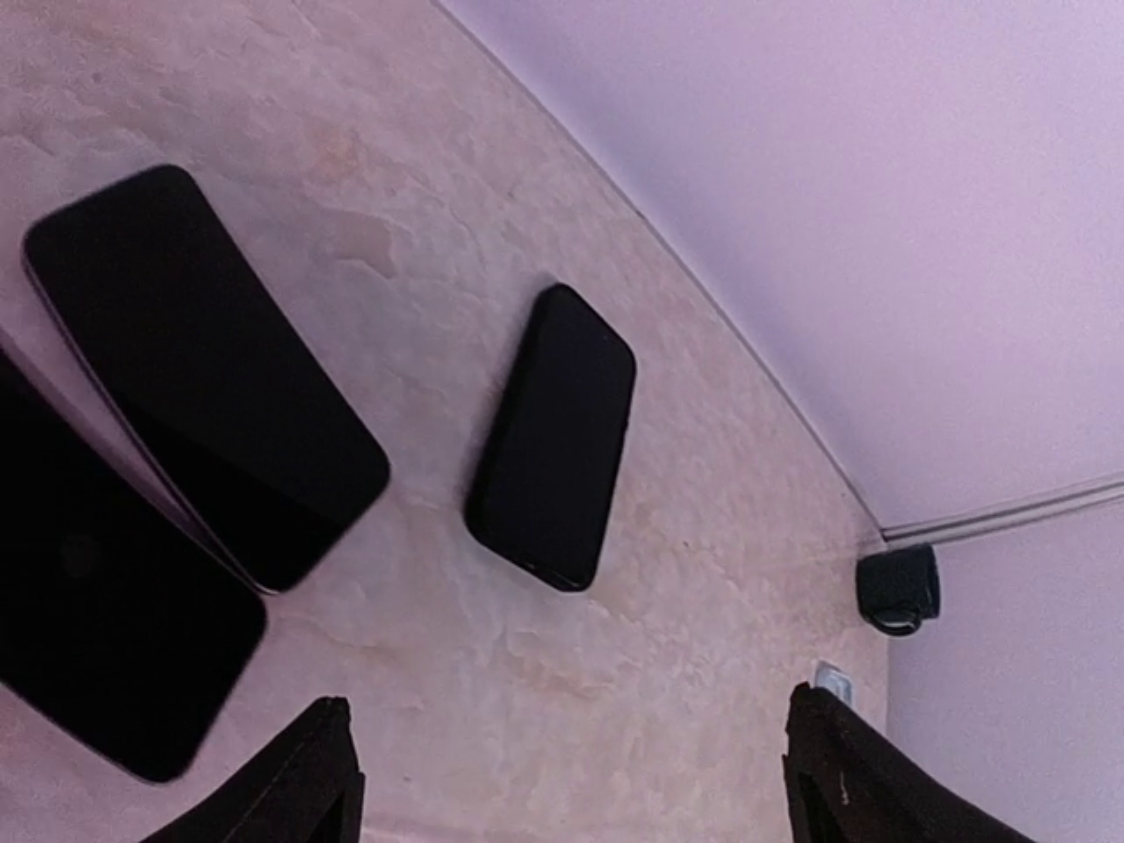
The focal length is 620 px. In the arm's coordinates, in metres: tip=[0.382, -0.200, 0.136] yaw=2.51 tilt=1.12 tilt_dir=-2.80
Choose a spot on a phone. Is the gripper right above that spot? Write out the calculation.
Phone: at (540, 496)
Spot straight below the gripper: (269, 684)
Offset right in the image ≈ 0.112 m
Offset up in the image ≈ 0.084 m
Image right, in the arm's axes = (cos(yaw), sin(yaw)) = (cos(2.51), sin(2.51)) = (-0.807, 0.590)
Image up, in the arm's axes = (-sin(yaw), cos(yaw)) = (-0.590, -0.807)
Move = offset right * image right + offset up * image up = 0.112 * (-0.807, 0.590) + 0.084 * (-0.590, -0.807) = (-0.140, -0.002) m
New position = tip + move = (0.382, -0.200) + (-0.140, -0.002) = (0.242, -0.202) m
Length of the move = sqrt((-0.140)^2 + (-0.002)^2) = 0.140 m
Lined up (within 0.02 m)? 0.140 >= 0.02, so no
